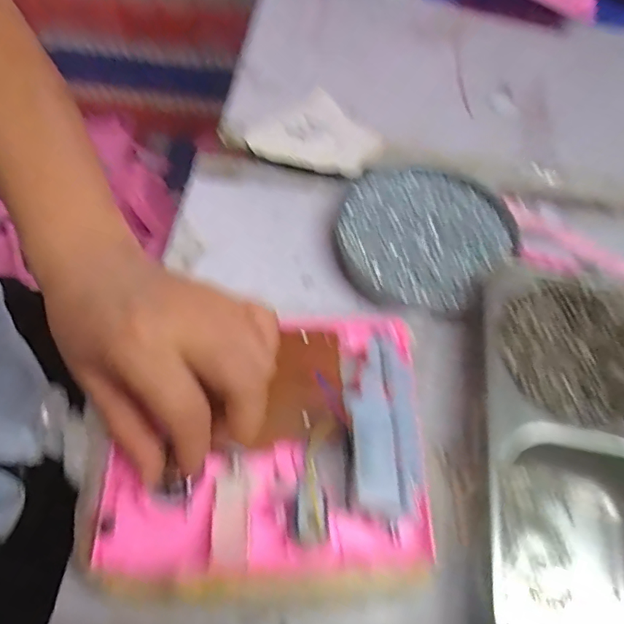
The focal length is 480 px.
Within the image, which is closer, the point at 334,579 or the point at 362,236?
the point at 334,579

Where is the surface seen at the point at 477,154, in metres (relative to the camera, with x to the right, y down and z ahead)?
(0.150, -0.143, 0.438)

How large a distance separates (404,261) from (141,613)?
0.277m

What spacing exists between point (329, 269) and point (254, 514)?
7.27 inches

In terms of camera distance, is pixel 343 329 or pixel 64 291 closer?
pixel 64 291

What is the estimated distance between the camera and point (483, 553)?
0.914ft

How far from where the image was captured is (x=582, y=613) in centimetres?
26.8

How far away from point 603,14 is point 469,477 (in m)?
0.565

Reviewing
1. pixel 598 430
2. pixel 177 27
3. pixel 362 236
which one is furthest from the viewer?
pixel 177 27

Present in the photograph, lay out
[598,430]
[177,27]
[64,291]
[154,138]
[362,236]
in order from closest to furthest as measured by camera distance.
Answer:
[64,291] → [598,430] → [362,236] → [177,27] → [154,138]

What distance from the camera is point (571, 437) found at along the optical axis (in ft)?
0.913

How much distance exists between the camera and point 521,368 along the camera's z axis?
294 millimetres

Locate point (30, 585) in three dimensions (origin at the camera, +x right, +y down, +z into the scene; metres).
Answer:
(-0.210, 0.205, 0.362)

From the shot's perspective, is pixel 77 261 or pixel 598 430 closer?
pixel 77 261

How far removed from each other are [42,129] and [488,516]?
0.354 m

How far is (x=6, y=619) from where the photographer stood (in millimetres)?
353

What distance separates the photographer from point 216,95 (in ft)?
3.920

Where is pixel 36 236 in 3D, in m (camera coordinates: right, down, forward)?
(-0.146, -0.040, 0.257)

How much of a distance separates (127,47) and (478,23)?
98.3 cm

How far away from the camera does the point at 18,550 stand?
368 millimetres

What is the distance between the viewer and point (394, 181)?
396 millimetres

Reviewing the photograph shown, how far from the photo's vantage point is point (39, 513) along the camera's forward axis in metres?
0.387

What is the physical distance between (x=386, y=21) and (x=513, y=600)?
0.488m
